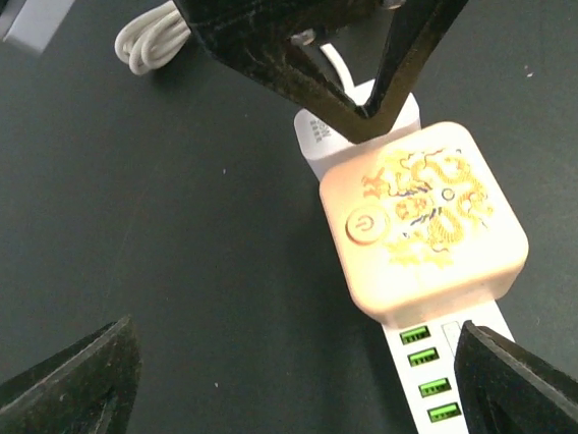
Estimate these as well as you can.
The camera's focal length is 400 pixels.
Input: What's the depth of the point at 252,111 in this frame (centimeters)? Roughly is fine. Tell me briefly.
Output: Approximately 29 centimetres.
Input: What's the depth of the point at 321,235 in this frame (centimeters)? Roughly is fine. Tell me briefly.
Output: Approximately 24 centimetres.
Input: What's the depth of the cube adapter at 423,223 in this frame (centimeters)? Roughly is fine. Tell me briefly.
Output: Approximately 13 centimetres.
Input: What's the depth of the point at 197,341 in this frame (centimeters)? Roughly is fine. Tell me briefly.
Output: Approximately 24 centimetres.
